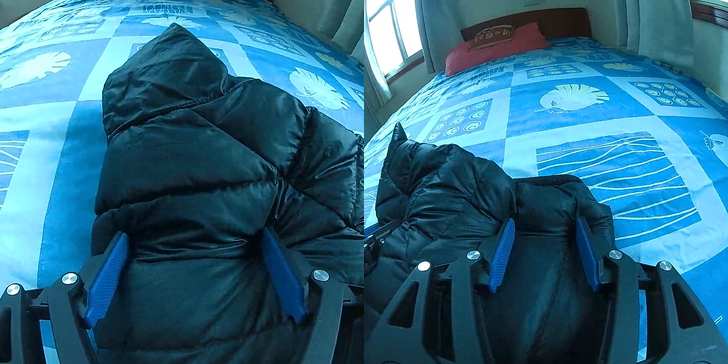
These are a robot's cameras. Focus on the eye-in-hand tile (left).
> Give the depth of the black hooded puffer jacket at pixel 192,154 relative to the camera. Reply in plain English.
The black hooded puffer jacket at pixel 192,154 sits about 0.105 meters away.
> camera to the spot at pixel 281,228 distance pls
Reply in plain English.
It's 0.106 meters away.
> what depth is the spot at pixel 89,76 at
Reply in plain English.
Roughly 0.232 meters from the viewpoint.
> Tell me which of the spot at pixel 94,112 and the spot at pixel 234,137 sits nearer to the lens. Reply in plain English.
It looks like the spot at pixel 234,137 is nearer.
